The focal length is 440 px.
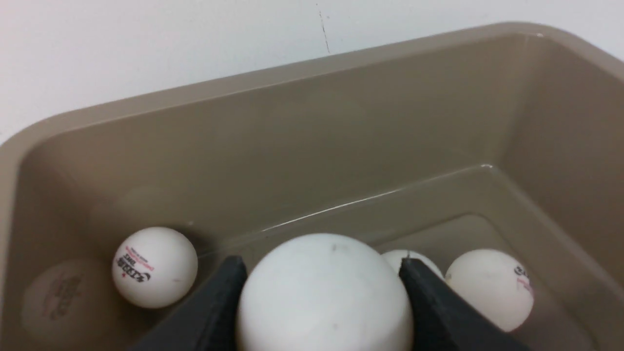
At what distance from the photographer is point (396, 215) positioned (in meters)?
0.260

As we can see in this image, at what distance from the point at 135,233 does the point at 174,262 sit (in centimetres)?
2.5

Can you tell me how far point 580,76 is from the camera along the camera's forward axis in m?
0.228

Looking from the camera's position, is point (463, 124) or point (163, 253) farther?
point (463, 124)

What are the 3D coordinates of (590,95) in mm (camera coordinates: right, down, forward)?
(140, -44, 224)

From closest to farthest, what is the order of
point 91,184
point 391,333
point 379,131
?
point 391,333 < point 91,184 < point 379,131

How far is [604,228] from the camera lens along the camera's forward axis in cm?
22.8

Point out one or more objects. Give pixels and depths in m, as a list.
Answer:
- ball (324, 292): 0.088 m

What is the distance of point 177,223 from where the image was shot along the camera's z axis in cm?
23.0

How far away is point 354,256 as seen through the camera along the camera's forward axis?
0.317ft

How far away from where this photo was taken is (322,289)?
8.8cm

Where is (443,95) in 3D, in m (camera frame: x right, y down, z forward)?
(0.072, -0.047, 0.246)

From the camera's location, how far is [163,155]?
19.7 centimetres

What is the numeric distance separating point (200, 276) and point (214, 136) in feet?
0.270

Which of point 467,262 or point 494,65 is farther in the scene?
point 494,65

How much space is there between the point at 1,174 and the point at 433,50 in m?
0.196

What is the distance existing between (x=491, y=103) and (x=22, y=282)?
0.812ft

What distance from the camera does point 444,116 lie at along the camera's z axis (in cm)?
25.7
